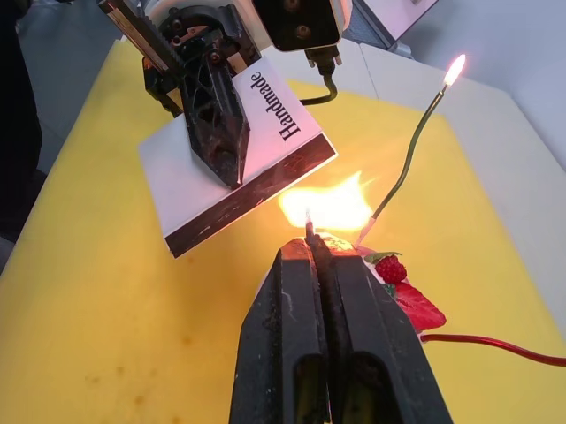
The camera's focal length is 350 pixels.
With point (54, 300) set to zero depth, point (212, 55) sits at -4.6 cm.
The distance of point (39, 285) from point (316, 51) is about 22.0 cm.
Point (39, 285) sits 21.1 cm from the camera.
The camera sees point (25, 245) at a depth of 22.2 cm.
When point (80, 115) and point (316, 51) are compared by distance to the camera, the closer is point (316, 51).
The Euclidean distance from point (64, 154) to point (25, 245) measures 8.5 cm.
